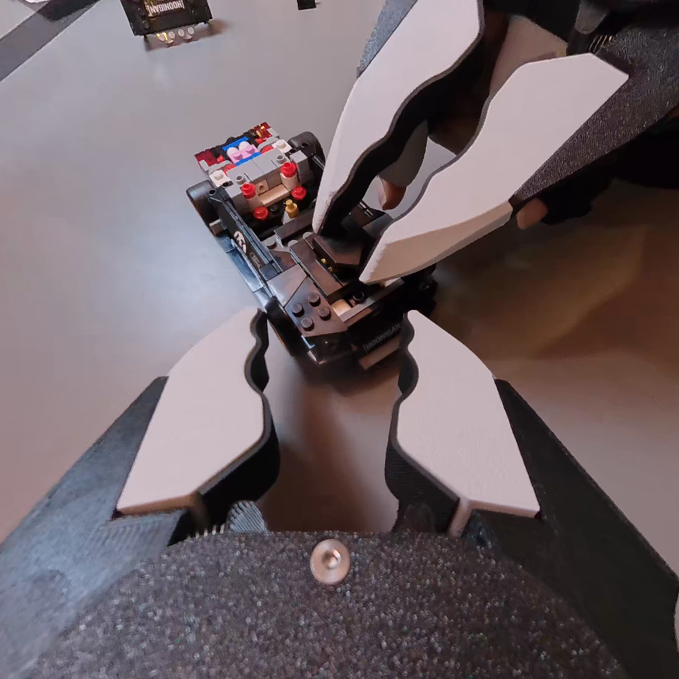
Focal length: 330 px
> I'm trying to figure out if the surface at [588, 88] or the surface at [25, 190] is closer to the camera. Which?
the surface at [588, 88]
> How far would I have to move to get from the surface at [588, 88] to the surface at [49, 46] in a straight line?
about 41.2 cm
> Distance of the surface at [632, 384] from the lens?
about 15.1 cm
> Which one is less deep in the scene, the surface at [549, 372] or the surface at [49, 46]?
the surface at [549, 372]
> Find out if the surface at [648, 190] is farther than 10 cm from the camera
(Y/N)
Y
